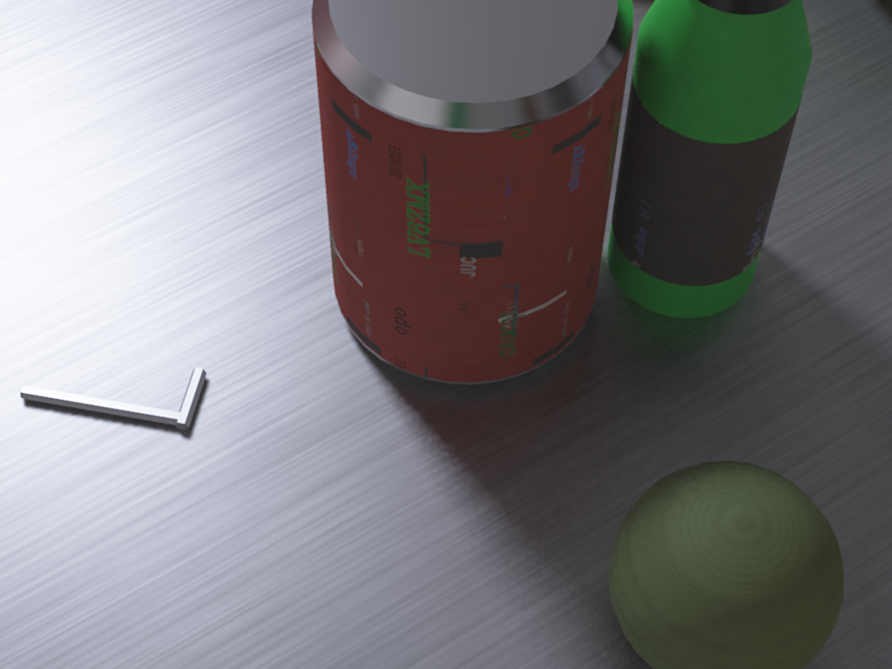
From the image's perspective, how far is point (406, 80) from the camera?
1.194ft

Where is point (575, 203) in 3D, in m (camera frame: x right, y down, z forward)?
(0.031, -0.031, 0.397)

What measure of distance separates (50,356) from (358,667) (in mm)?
125

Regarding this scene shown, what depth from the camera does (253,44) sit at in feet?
1.71

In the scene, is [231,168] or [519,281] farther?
[231,168]

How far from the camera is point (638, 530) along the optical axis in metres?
0.38

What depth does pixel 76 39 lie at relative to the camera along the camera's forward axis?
1.713 ft

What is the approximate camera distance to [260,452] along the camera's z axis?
43.7cm

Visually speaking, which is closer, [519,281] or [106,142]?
[519,281]

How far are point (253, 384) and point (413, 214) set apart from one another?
0.09 metres

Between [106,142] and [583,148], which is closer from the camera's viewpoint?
[583,148]

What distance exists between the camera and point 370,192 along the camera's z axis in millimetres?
392

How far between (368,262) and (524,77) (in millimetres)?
75

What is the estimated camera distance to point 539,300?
0.42m

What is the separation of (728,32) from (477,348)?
105mm

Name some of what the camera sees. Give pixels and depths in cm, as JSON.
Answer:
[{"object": "hex key", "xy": [126, 408], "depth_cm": 44.1}]

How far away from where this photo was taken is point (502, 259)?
0.40m

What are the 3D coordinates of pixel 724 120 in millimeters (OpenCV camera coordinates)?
(66, -51, 396)
